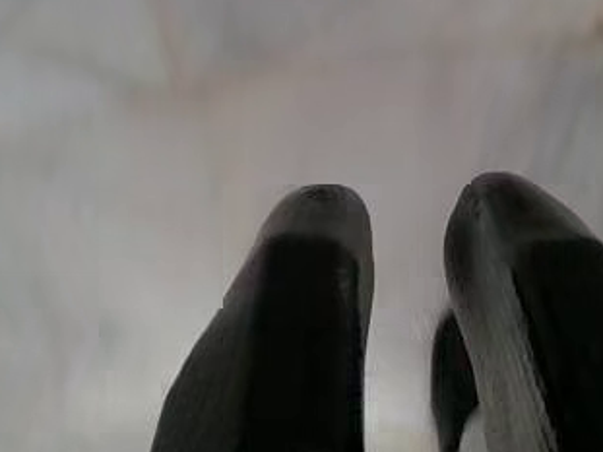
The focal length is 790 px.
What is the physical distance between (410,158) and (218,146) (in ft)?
0.520

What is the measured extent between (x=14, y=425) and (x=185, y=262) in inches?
8.09

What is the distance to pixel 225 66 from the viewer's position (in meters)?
0.655

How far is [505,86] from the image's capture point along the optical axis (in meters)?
0.624

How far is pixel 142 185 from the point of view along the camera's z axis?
67.4 cm

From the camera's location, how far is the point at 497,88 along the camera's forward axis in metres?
0.625

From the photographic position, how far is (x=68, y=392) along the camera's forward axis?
70.1 cm

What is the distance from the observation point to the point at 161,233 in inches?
26.58

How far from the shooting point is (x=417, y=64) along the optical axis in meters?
0.632

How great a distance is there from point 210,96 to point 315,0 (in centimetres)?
11.7

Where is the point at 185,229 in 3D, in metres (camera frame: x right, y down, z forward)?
(-0.096, 0.002, 0.671)

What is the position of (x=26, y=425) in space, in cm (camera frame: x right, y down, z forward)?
(-23.3, 16.8, 70.9)

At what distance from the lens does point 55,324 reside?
0.699 meters

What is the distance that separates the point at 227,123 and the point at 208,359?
597mm

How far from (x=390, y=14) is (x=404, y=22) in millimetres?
13

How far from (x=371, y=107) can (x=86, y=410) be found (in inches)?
13.80

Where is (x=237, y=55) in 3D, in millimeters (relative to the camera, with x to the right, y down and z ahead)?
(-53, -142, 653)

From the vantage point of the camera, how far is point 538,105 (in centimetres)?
62.1
